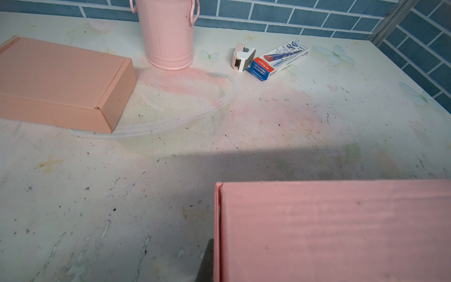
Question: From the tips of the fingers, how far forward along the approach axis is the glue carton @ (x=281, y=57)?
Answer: Around 0.359 m forward.

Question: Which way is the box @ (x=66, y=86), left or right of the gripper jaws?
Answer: The answer is left.

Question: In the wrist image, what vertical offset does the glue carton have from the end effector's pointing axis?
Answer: Move 0.111 m up.

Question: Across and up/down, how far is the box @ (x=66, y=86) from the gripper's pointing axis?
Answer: You'd move 0.187 m left and 0.070 m up.

